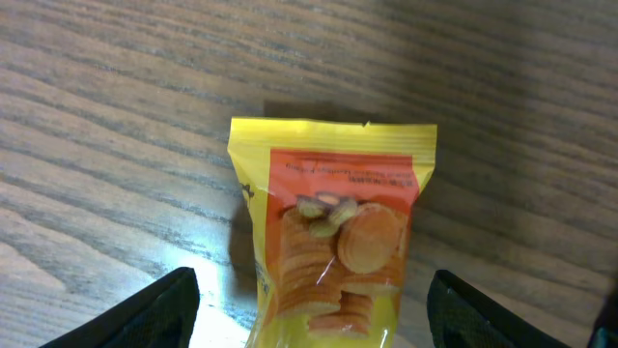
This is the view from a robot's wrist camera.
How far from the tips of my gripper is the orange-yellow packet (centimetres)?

3.4

